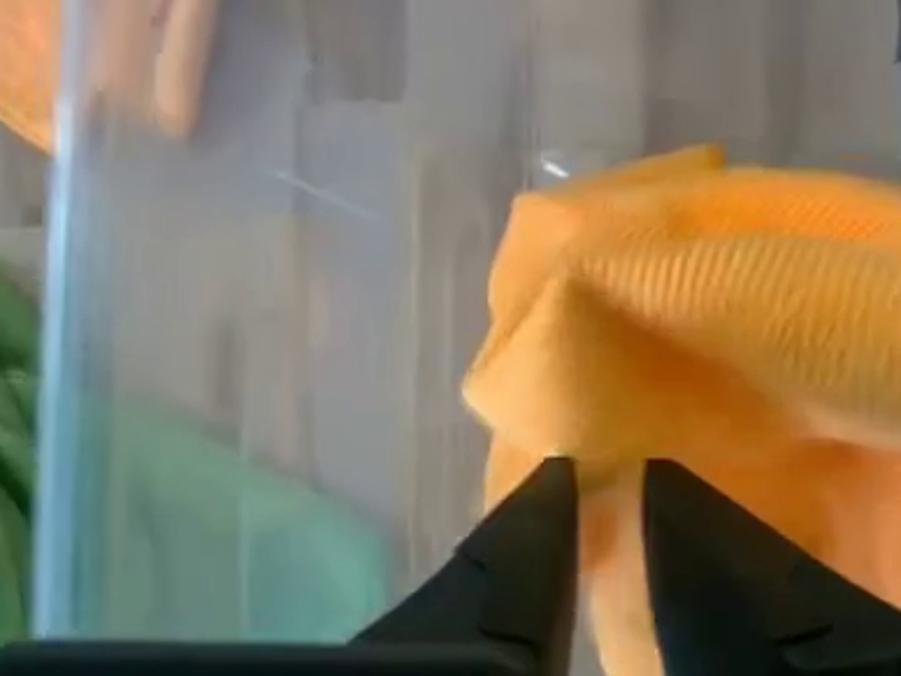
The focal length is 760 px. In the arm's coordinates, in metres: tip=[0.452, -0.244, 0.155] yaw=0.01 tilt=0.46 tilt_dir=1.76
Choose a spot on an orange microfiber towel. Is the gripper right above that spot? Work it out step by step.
Orange microfiber towel: at (892, 361)
Spot straight below the gripper: (618, 496)
Offset right in the picture ~ 0.036 m
Offset up in the picture ~ 0.018 m
Picture right, in the arm's axes = (cos(yaw), sin(yaw)) = (cos(0.01), sin(0.01)) = (1.000, 0.010)
Picture up, in the arm's axes = (-sin(yaw), cos(yaw)) = (-0.010, 1.000)
Move = offset right * picture right + offset up * picture up = 0.036 * (1.000, 0.010) + 0.018 * (-0.010, 1.000) = (0.036, 0.018) m
Goal = tip + move = (0.452, -0.244) + (0.036, 0.018) = (0.488, -0.226) m
Length of the move = sqrt(0.036**2 + 0.018**2) = 0.040 m
Lined up (within 0.02 m)? 0.040 >= 0.02, so no
